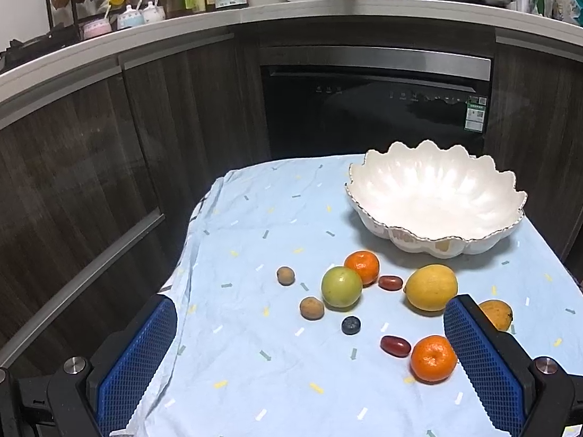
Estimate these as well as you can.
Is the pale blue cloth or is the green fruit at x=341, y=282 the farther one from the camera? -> Of the pale blue cloth and the green fruit at x=341, y=282, the more remote from the camera is the green fruit.
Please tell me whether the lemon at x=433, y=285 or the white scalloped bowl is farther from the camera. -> Of the pair the lemon at x=433, y=285 and the white scalloped bowl, the one farther out is the white scalloped bowl.
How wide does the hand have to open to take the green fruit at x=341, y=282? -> The real width of the green fruit at x=341, y=282 is roughly 1.8 inches.
